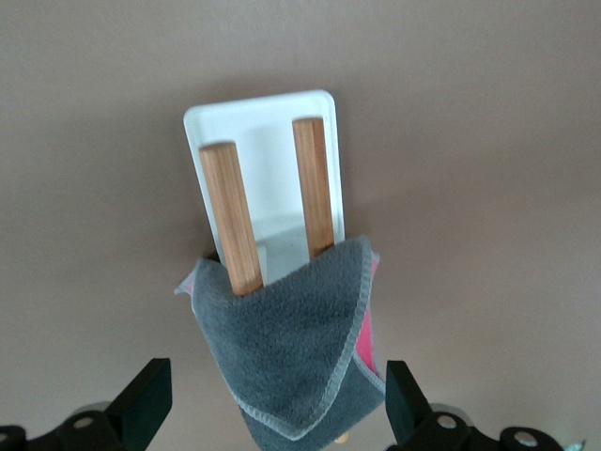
Which lies at a shorter distance from the camera: the spot at pixel (299,250) or the spot at pixel (556,412)? Answer in a sentence. Answer: That's the spot at pixel (299,250).
How much is the distance from the spot at pixel (308,131) to the spot at pixel (556,412)? No need to be exact. Answer in a sentence. Answer: It's about 54 centimetres.
Based on this photo, what's the distance between the spot at pixel (99,429) and the spot at pixel (299,250)? No need to be exact. Tell me briefly. Answer: Estimated: 22 centimetres.
